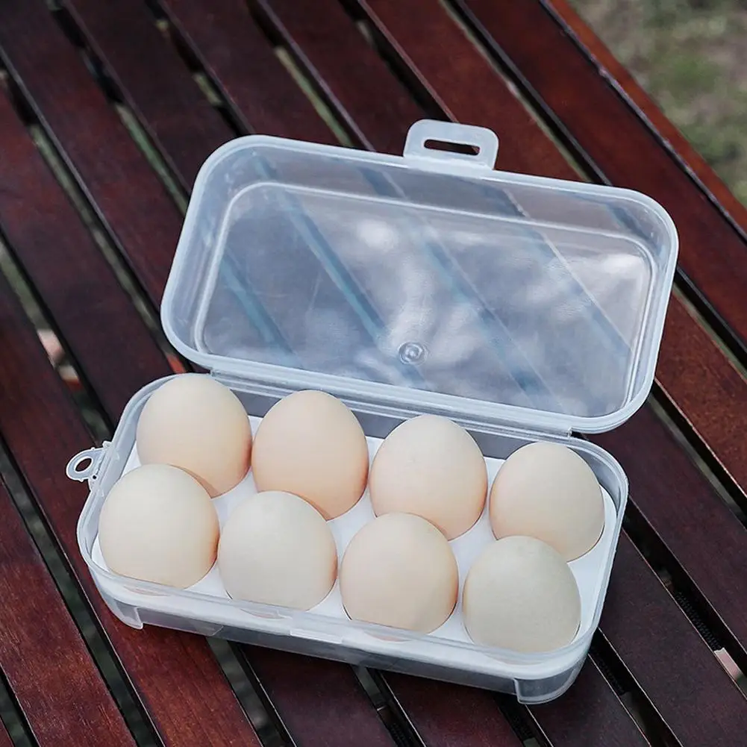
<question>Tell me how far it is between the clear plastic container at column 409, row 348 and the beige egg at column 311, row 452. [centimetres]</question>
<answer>about 7.7 centimetres</answer>
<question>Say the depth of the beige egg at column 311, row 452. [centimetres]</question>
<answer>about 60.1 centimetres</answer>
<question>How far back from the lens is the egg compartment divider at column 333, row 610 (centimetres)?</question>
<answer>about 59.7 centimetres</answer>
